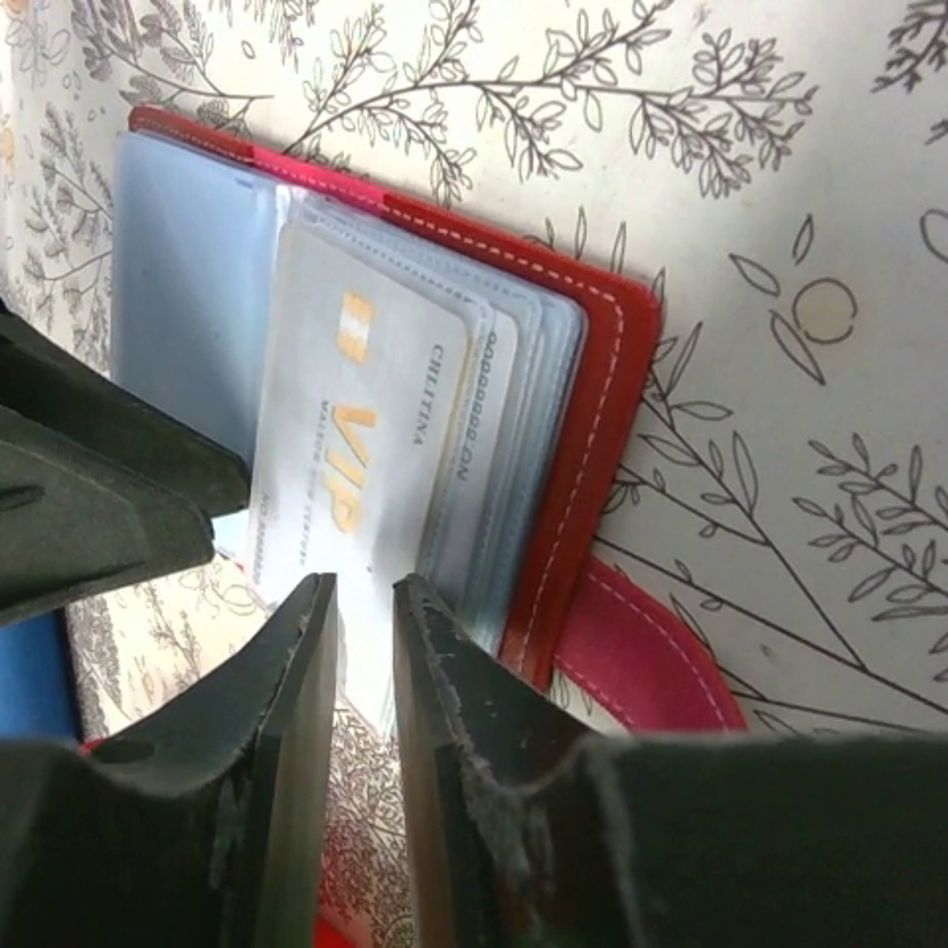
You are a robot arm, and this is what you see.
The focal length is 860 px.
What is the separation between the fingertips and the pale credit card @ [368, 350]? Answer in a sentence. Right now, the pale credit card @ [368, 350] is 1.6 inches from the gripper tips.
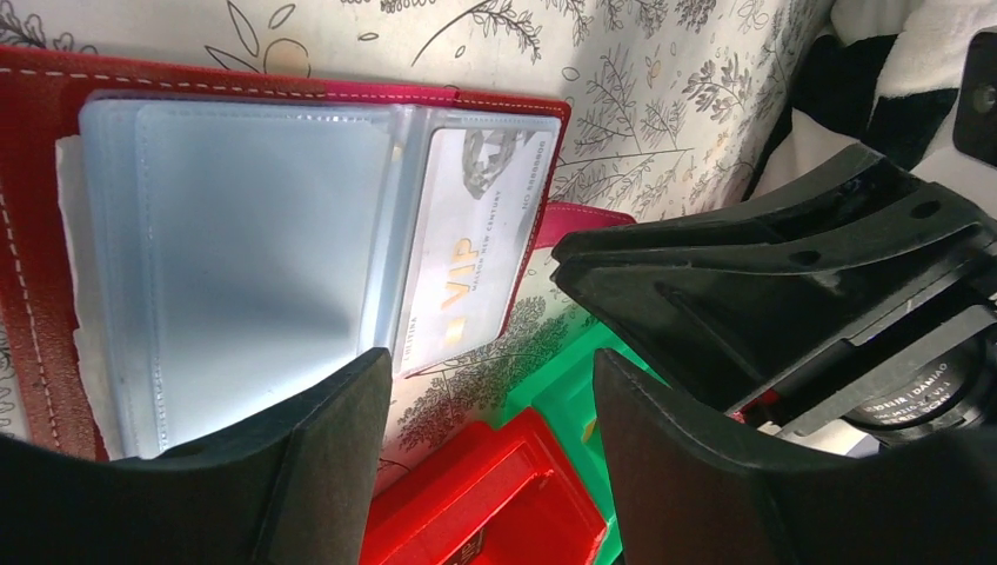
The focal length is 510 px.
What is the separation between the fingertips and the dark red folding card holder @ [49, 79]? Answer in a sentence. Right now, the dark red folding card holder @ [49, 79] is 4.4 inches from the gripper tips.
